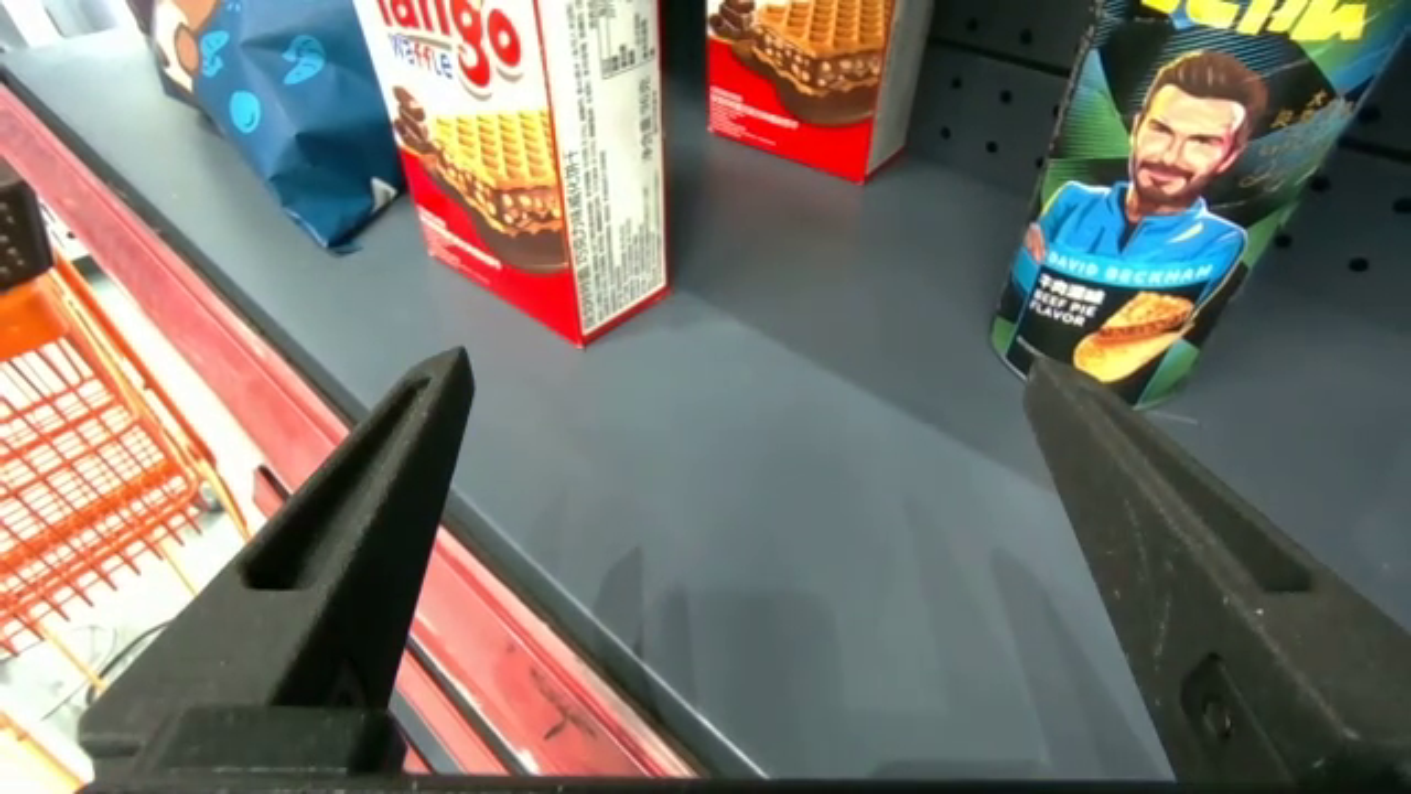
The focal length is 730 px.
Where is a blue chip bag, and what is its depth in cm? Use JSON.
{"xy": [261, 58], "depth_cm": 30.7}
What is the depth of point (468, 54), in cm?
24.0
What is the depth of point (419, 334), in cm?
28.8
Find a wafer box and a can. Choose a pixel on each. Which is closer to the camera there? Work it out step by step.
Wafer box: at (521, 78), depth ≈ 23.1 cm
Can: at (1218, 87), depth ≈ 19.1 cm
Compare the depths: 19.1 < 23.1
Closer: can
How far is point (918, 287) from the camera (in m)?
0.31
